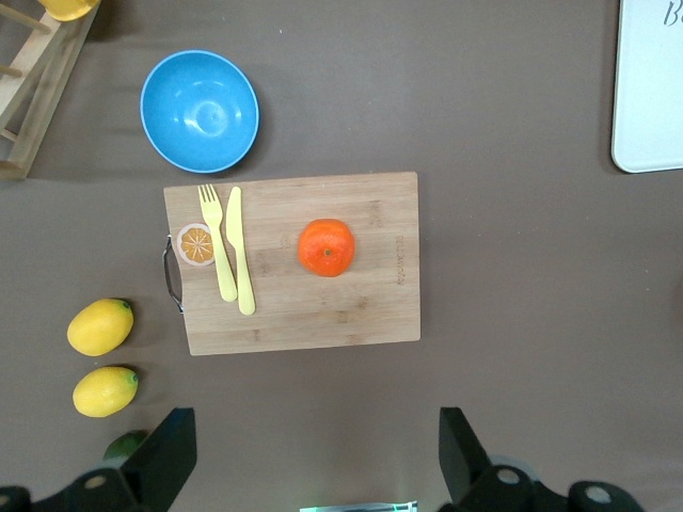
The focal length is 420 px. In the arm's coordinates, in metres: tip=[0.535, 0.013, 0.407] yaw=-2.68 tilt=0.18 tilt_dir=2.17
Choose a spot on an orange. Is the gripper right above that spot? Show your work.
Orange: pixel (326, 240)
Where the gripper would land: (328, 236)
Error right in the image ≈ -0.004 m
Error up in the image ≈ -0.005 m
Image right, in the arm's axes = (cos(yaw), sin(yaw)) = (cos(-2.68), sin(-2.68)) = (-0.895, -0.445)
Image up, in the arm's axes = (-sin(yaw), cos(yaw)) = (0.445, -0.895)
Move = error right × image right + error up × image up = -0.004 × (-0.895, -0.445) + (-0.005) × (0.445, -0.895) = (0.001, 0.006) m
New position = tip + move = (0.535, 0.013) + (0.001, 0.006) = (0.536, 0.019) m
Distance to move = √(0.001² + 0.006²) = 0.006 m
Lined up (within 0.02 m)? 0.006 < 0.02, so yes
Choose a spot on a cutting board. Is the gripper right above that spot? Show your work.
Cutting board: pixel (366, 306)
Where the gripper would land: (328, 236)
Error right in the image ≈ 0.049 m
Error up in the image ≈ -0.113 m
Image right, in the arm's axes = (cos(yaw), sin(yaw)) = (cos(-2.68), sin(-2.68)) = (-0.895, -0.445)
Image up, in the arm's axes = (-sin(yaw), cos(yaw)) = (0.445, -0.895)
Move = error right × image right + error up × image up = 0.049 × (-0.895, -0.445) + (-0.113) × (0.445, -0.895) = (-0.094, 0.079) m
New position = tip + move = (0.535, 0.013) + (-0.094, 0.079) = (0.441, 0.092) m
Distance to move = √((-0.094)² + 0.079²) = 0.123 m
Lined up (within 0.02 m)? 0.123 ≥ 0.02, so no
